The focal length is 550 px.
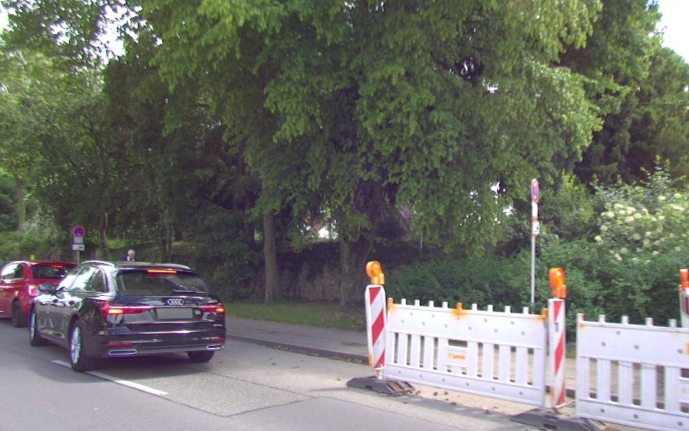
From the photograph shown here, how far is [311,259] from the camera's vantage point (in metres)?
19.5

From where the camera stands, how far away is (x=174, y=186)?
19860 mm

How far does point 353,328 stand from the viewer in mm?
11770

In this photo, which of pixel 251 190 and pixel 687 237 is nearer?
pixel 687 237

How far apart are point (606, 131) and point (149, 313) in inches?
918

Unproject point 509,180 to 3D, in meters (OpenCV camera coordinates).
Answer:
(4.17, -0.87, 13.69)

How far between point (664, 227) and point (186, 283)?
8.59 meters

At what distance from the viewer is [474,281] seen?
438 inches

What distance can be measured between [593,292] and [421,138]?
4545mm

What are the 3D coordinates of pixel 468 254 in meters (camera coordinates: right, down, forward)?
(3.16, 0.96, 13.80)

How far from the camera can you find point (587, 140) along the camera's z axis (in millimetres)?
11142

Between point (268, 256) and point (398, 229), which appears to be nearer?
point (268, 256)

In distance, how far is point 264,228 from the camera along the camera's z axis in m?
18.0

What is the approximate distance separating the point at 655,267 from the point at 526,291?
7.20 feet

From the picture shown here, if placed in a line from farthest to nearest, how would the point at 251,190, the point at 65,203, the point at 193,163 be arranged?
the point at 65,203
the point at 193,163
the point at 251,190

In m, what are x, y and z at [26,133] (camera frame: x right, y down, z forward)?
(-10.79, -2.67, 20.26)

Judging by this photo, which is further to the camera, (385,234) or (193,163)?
(193,163)

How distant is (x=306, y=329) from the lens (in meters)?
11.9

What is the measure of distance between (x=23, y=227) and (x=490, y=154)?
3494 centimetres

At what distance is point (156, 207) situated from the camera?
2243 centimetres

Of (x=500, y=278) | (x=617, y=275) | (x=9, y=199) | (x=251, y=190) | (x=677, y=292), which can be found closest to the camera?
(x=677, y=292)

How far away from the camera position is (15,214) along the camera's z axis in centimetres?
4039

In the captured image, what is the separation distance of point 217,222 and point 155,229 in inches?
199
